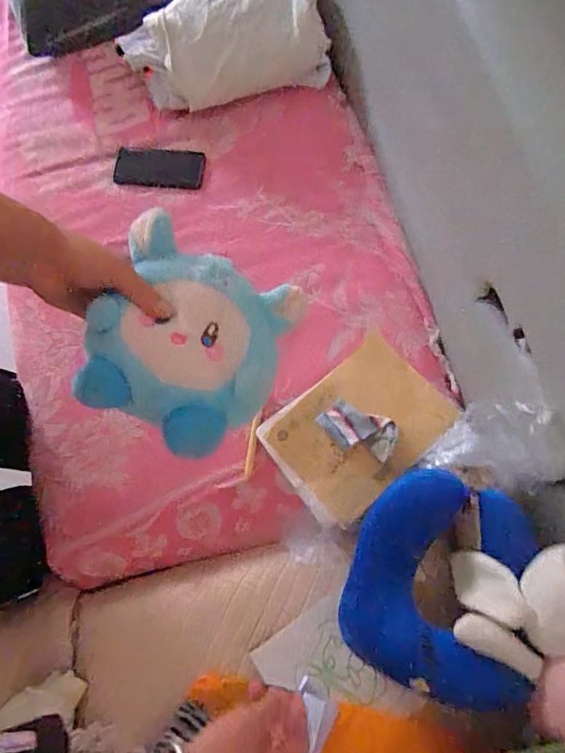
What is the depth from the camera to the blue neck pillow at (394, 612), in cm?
63.6
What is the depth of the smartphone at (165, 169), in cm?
85.6
